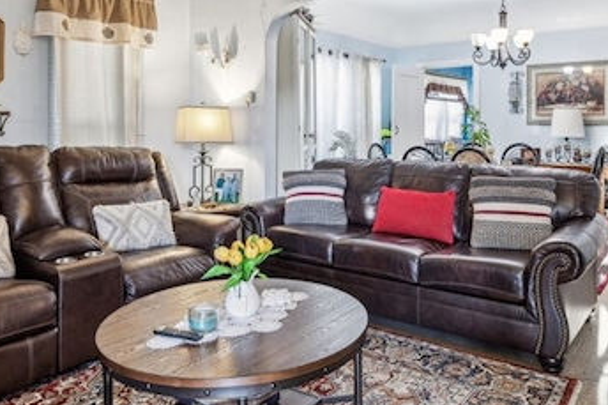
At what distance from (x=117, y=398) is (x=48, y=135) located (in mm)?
2162

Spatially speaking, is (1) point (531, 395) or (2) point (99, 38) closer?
(1) point (531, 395)

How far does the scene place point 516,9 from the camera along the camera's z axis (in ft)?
19.8

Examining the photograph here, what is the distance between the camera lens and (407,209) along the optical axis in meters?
3.67

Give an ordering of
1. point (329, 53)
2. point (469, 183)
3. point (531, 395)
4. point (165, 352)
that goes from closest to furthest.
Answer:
point (165, 352) < point (531, 395) < point (469, 183) < point (329, 53)

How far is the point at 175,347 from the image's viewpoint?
197 centimetres

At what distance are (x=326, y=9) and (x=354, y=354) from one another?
15.6 ft

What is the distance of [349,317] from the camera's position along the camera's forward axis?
7.38ft

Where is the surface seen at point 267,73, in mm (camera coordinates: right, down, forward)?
(-293, -1078, 4415)

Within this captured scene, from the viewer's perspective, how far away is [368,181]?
4109 millimetres

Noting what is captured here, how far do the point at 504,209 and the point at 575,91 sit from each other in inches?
156

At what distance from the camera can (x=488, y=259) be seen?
2.96m

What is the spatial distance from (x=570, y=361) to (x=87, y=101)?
3640 mm

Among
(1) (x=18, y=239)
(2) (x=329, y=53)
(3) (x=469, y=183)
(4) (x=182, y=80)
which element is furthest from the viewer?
(2) (x=329, y=53)

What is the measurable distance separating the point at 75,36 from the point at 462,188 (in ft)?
9.77

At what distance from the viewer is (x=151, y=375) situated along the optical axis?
5.85ft

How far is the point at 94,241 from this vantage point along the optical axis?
10.3 feet

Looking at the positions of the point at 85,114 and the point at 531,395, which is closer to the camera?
the point at 531,395

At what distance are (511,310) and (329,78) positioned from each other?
4.47 metres

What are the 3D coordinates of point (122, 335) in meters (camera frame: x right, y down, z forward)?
(-0.65, 0.47, 2.10)

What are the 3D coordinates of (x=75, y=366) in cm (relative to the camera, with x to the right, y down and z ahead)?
(-115, 81, 294)

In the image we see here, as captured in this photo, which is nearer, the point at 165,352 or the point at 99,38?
the point at 165,352

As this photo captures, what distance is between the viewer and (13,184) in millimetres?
3256
